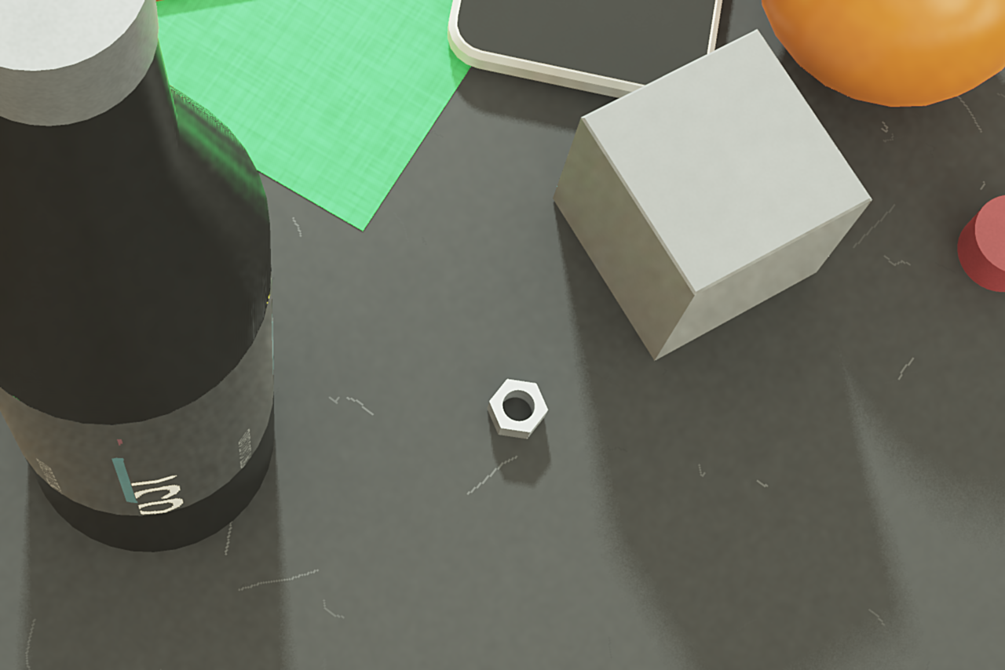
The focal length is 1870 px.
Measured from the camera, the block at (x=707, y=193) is 44cm away.
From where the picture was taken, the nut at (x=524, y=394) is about 47cm away.
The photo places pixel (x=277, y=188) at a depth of 49cm.
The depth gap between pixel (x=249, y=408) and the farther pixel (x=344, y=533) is 7cm.
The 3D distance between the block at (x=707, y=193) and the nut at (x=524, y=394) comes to 7cm.
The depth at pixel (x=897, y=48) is 46cm.
